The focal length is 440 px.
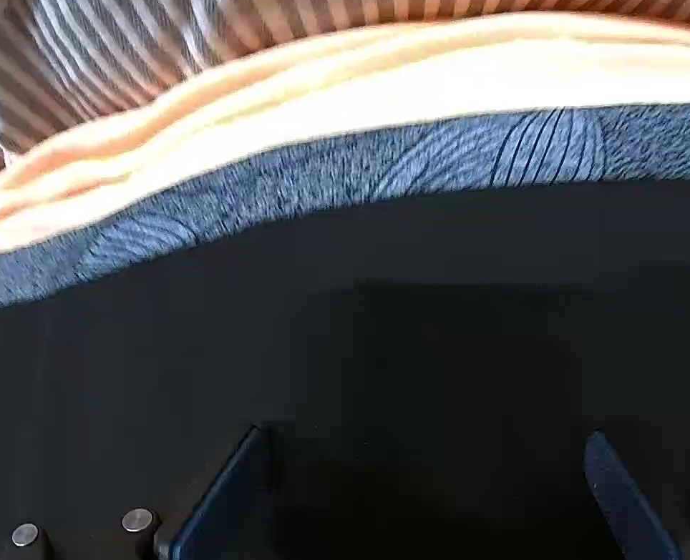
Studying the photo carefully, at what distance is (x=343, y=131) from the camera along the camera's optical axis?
167mm

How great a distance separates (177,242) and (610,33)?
213 millimetres

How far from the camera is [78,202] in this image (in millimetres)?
213

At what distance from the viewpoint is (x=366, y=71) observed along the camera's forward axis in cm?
16.4

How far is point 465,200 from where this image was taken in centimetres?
15.8

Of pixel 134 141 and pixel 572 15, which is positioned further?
pixel 134 141

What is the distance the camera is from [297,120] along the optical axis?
17.3cm

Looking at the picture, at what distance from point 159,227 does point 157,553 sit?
0.536 feet

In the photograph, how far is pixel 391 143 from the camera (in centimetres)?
16.2

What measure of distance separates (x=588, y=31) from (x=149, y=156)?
0.21m

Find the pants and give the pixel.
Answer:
[421,335]

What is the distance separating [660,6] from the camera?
120 mm

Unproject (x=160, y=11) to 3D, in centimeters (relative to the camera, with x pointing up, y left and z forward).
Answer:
(11.2, 8.3, 14.6)

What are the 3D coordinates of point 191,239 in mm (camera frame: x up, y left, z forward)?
(19, 73, 194)

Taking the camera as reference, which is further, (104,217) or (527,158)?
(104,217)

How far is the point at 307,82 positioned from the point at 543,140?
0.10 meters

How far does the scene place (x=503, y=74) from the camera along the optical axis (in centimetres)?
14.5
